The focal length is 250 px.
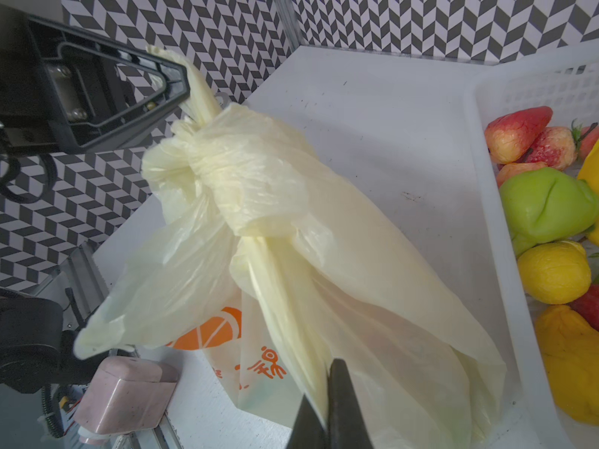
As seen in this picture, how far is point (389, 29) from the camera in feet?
1.736

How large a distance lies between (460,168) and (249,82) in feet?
2.069

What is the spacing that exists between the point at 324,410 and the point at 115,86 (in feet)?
0.716

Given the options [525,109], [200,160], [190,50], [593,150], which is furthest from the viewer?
[190,50]

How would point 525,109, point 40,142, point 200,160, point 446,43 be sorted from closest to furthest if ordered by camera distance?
point 200,160
point 40,142
point 525,109
point 446,43

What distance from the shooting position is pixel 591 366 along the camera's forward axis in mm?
150

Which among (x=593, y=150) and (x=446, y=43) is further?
(x=446, y=43)

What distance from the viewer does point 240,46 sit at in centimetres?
70.2

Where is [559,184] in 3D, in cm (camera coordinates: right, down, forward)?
(21.5, -3.2, 19.1)

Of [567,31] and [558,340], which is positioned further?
[567,31]

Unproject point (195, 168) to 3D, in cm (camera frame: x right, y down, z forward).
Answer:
(-4.4, -2.2, 11.4)

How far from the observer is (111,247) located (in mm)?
569

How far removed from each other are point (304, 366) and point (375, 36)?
67.5 cm

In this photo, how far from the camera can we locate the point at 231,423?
29.0cm

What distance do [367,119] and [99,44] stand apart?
40.7 cm

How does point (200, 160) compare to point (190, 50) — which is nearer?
point (200, 160)

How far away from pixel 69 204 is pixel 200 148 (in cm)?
64.5

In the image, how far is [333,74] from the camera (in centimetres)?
60.7

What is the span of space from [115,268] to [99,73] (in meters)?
0.457

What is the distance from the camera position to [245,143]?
4.19 inches

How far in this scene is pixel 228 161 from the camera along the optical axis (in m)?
0.104

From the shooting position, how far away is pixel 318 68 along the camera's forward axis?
25.46 inches

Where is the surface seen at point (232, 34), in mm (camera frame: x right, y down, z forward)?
(-165, -453, 678)
